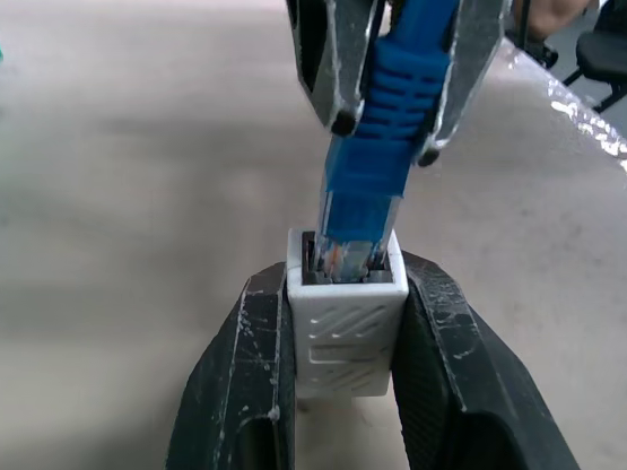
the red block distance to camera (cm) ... can't see any red block
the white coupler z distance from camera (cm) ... 8.2
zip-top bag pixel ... not in frame
